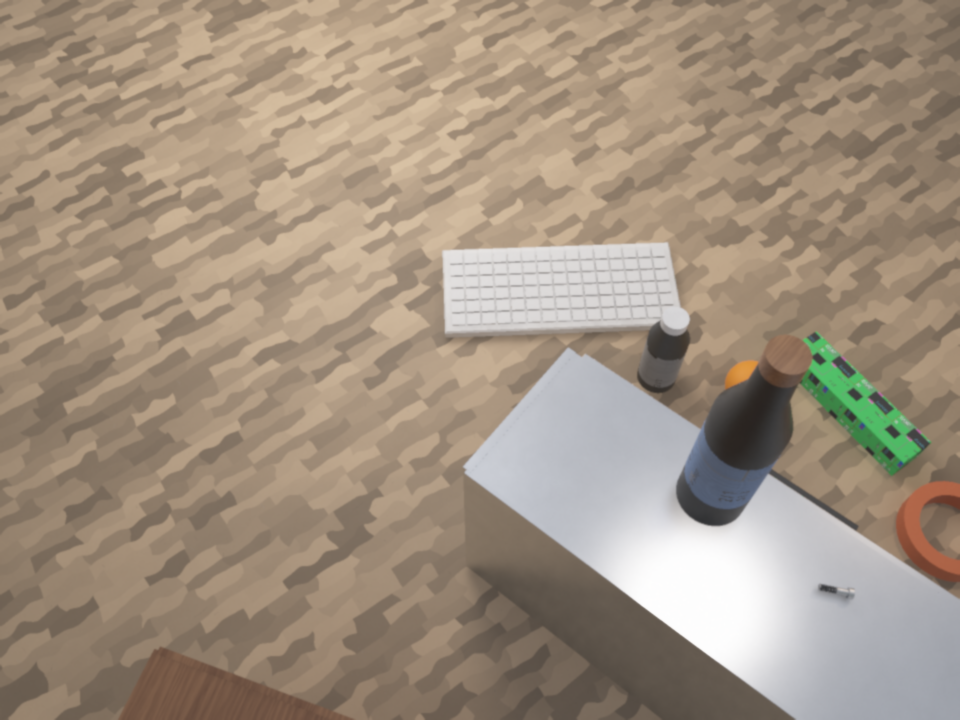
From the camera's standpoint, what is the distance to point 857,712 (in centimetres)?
70.7

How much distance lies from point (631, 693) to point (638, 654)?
129 millimetres

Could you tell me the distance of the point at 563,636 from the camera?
968 mm

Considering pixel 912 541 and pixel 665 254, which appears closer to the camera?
pixel 912 541

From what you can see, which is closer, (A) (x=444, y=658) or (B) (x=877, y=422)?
(A) (x=444, y=658)

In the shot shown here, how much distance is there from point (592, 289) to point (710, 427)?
533 mm

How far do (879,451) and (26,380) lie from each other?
3.361ft

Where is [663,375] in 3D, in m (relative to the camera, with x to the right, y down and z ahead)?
(0.217, 0.018, 1.099)

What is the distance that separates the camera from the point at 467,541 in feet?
3.126

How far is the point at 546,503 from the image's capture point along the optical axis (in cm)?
79.2

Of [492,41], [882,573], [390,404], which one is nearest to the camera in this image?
[882,573]

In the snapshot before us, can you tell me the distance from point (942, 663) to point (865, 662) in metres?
0.060

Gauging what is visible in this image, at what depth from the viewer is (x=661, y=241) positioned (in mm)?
1256

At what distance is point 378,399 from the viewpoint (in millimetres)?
1131

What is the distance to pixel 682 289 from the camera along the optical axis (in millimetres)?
1216

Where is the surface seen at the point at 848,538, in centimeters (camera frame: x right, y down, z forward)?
(30.8, 14.9, 77.7)

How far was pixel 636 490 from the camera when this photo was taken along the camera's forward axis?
0.799 m
